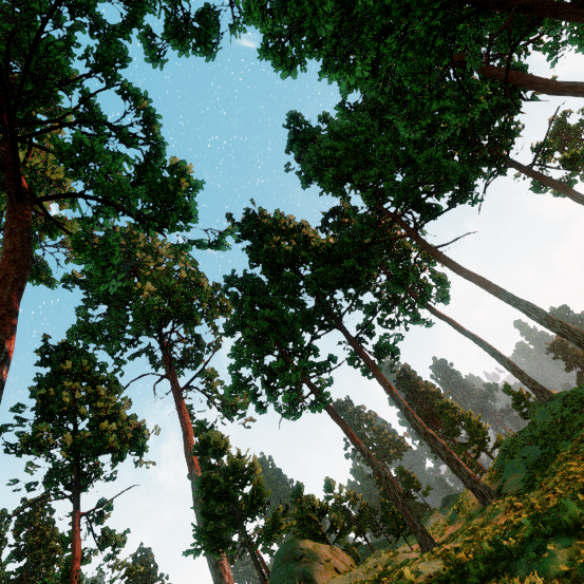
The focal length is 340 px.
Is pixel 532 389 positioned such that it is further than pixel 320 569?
Yes

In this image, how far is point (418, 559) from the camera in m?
15.4

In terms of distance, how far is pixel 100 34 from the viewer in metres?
10.9

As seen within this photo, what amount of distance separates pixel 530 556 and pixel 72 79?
67.6 ft

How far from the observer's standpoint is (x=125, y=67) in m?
13.2

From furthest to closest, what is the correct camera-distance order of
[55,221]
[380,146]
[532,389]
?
[532,389] > [380,146] > [55,221]

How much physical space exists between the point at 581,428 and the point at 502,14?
62.3 feet

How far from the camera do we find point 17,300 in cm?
738

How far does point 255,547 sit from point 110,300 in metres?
35.4

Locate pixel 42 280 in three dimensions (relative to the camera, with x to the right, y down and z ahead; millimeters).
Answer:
(-12547, -551, 17498)

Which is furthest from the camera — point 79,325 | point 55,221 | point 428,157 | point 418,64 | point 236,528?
point 79,325

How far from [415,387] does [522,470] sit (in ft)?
150

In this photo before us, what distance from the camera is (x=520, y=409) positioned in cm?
3435

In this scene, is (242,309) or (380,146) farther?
(242,309)

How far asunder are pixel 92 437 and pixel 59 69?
24438 mm

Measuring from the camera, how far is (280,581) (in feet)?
66.1

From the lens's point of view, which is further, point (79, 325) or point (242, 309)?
point (79, 325)

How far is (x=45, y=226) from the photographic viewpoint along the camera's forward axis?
66.3 ft

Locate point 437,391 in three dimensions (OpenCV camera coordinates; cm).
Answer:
(2620, 1786, 5914)

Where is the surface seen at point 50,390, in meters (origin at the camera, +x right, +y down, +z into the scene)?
(-18.27, 7.49, 25.92)

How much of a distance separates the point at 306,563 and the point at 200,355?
116ft

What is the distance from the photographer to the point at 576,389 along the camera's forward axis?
23.4 m

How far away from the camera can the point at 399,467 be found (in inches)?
1693
